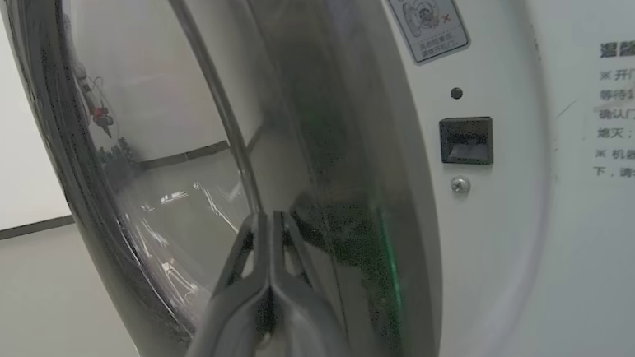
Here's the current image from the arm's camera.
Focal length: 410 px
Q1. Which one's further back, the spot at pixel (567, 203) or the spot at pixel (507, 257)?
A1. the spot at pixel (507, 257)

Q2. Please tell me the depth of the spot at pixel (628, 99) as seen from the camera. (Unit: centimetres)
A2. around 13.4 centimetres

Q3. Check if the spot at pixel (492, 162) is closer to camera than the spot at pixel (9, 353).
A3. yes

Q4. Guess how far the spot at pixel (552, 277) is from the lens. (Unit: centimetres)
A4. around 18.1 centimetres

